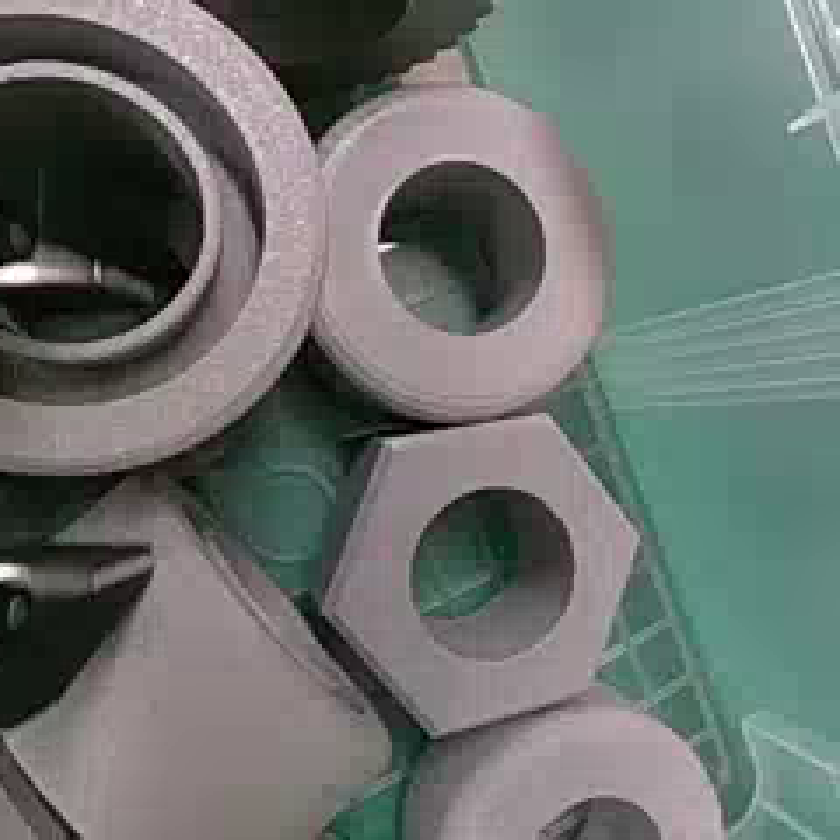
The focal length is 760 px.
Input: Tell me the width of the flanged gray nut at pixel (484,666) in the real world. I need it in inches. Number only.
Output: 3.4
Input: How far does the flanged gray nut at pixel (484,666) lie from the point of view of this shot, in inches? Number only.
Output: 8.6
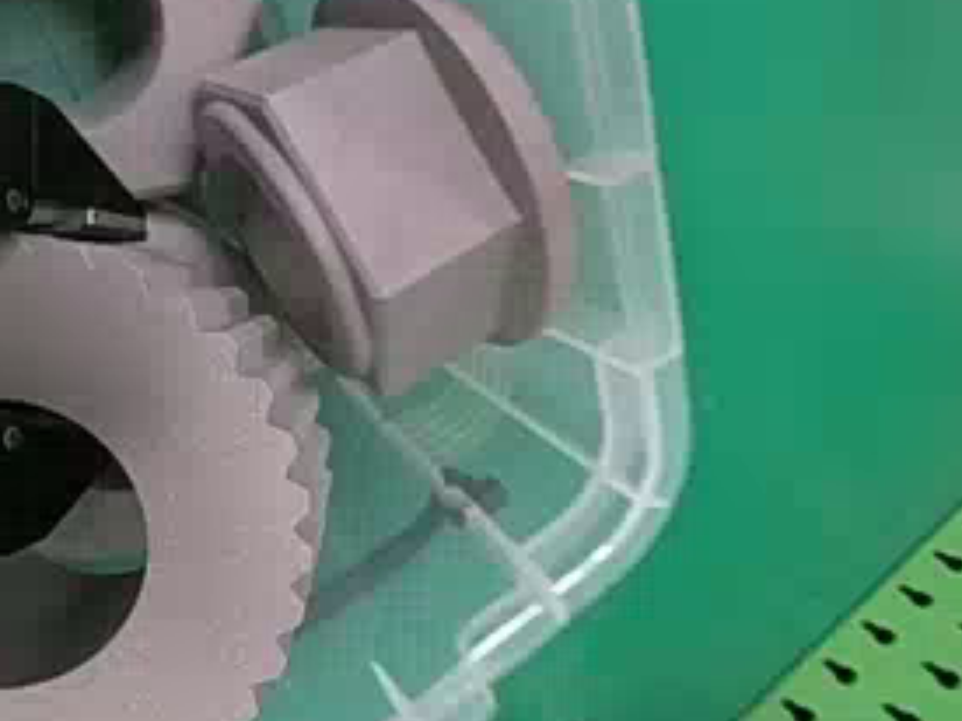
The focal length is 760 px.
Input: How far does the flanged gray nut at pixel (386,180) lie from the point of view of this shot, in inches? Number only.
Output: 6.0
